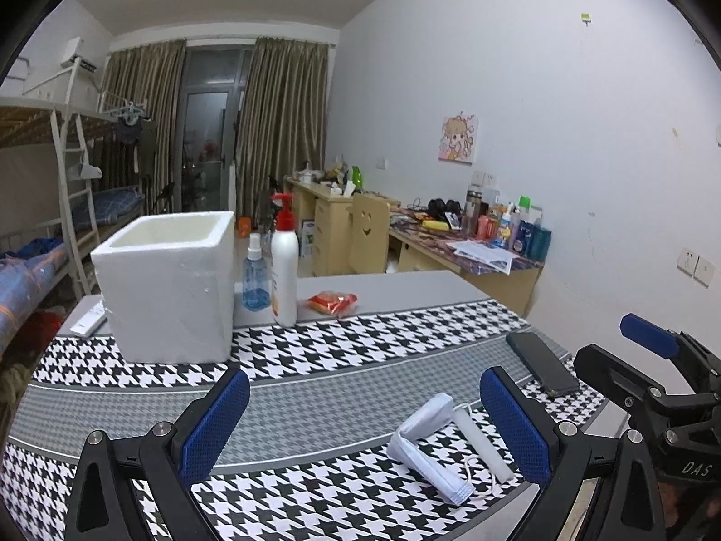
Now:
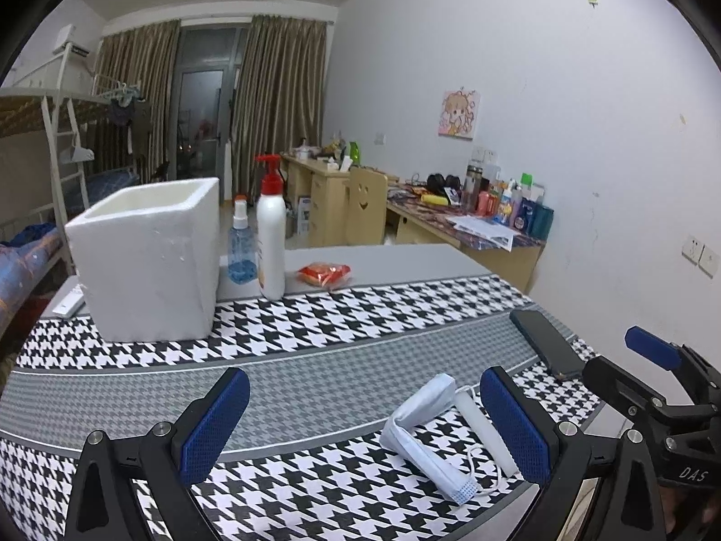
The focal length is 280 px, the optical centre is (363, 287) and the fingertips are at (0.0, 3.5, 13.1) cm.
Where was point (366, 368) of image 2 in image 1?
[373, 389]
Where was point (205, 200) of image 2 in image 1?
[225, 235]
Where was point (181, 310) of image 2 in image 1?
[202, 336]
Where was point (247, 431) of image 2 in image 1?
[268, 445]
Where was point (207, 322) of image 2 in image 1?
[227, 347]
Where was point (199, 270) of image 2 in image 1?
[220, 300]
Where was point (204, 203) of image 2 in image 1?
[224, 238]
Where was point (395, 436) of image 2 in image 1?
[401, 446]
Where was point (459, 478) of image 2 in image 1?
[458, 483]
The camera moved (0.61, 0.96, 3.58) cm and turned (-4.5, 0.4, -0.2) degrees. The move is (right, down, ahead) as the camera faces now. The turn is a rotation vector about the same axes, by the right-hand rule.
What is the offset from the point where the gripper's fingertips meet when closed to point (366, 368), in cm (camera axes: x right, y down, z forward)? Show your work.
Same point in image 1: (373, 389)
Lens distortion: small
Without the rotation = (373, 389) rotated by (4.5, -0.4, 0.2) degrees = (371, 365)
Parallax in x = 371 - 366 = 5 px, too small to triangulate
Estimated depth ≈ 30.1 cm
Right of the camera ≈ 0.2 cm
Down from the camera ≈ 9.0 cm
Offset = (right, down, depth) - fingertips = (0.2, 9.0, 30.1) - (0.0, 3.5, 13.1) = (0.2, 5.5, 17.0) cm
Is that point where the fingertips would close? no
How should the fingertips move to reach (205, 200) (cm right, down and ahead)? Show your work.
Same point in image 1: (225, 235)
Lens distortion: too large to triangulate
Estimated depth ≈ 27.5 cm
Right of the camera ≈ -18.3 cm
Down from the camera ≈ -10.1 cm
Offset = (right, down, depth) - fingertips = (-18.3, -10.1, 27.5) - (0.0, 3.5, 13.1) = (-18.3, -13.6, 14.4) cm
Is that point where the fingertips would close? no
